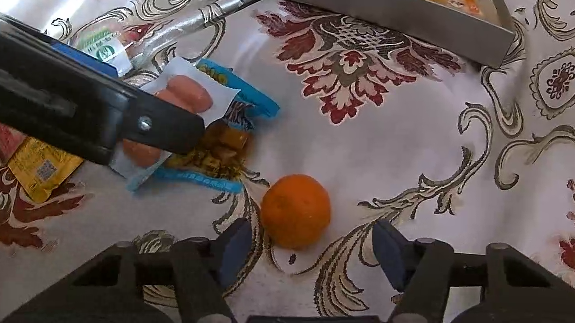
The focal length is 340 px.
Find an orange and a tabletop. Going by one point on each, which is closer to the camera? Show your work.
Orange: pixel (296, 211), depth ~ 15.6 cm
Tabletop: pixel (399, 128), depth ~ 20.1 cm
Compare the depths: 15.6 < 20.1
Answer: orange
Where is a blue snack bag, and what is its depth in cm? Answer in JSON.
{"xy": [220, 151], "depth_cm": 20.5}
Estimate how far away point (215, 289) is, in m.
0.065
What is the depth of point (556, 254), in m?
0.127
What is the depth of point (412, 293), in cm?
6.7
